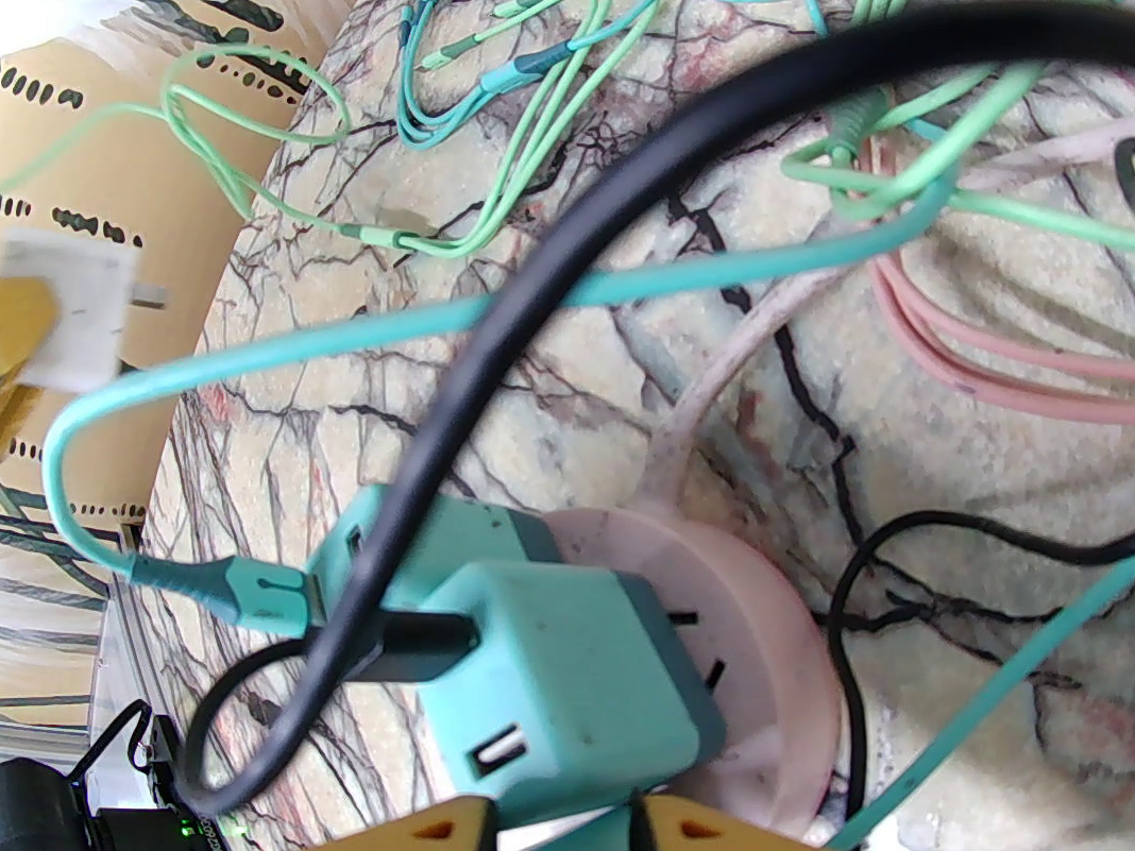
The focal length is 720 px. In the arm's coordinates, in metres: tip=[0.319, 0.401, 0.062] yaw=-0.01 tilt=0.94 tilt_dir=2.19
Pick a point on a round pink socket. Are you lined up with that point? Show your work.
Round pink socket: pixel (751, 639)
Where the gripper would land if lowered vertically: (589, 771)
Gap right in the image ≈ 0.006 m
Gap up in the image ≈ 0.016 m
Image right, in the arm's axes = (cos(yaw), sin(yaw)) = (cos(-0.01), sin(-0.01)) = (1.000, -0.010)
Image up, in the arm's axes = (-sin(yaw), cos(yaw)) = (0.010, 1.000)
Move = gap right * image right + gap up * image up = 0.006 * (1.000, -0.010) + 0.016 * (0.010, 1.000) = (0.006, 0.016) m
Goal = tip + move = (0.319, 0.401) + (0.006, 0.016) = (0.325, 0.417) m
Distance to move = sqrt(0.006^2 + 0.016^2) = 0.017 m
Lined up (within 0.02 m)? 0.017 < 0.02, so yes
